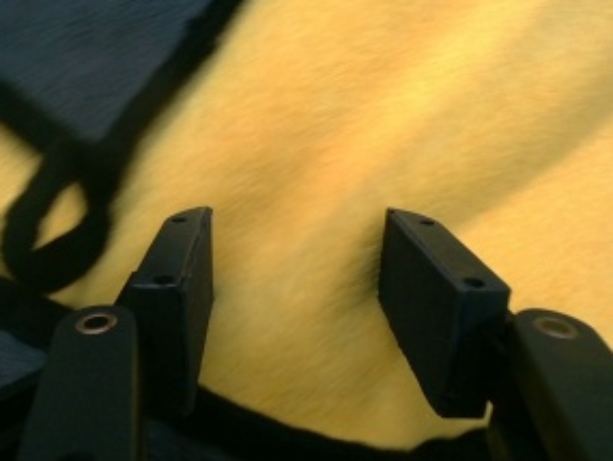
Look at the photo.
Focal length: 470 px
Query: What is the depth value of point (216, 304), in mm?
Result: roughly 107 mm
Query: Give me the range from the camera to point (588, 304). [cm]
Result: roughly 12.5 cm
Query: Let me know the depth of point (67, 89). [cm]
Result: roughly 11.3 cm
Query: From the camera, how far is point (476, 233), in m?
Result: roughly 0.126 m
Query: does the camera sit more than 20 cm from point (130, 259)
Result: no
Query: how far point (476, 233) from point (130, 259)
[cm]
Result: roughly 8.7 cm
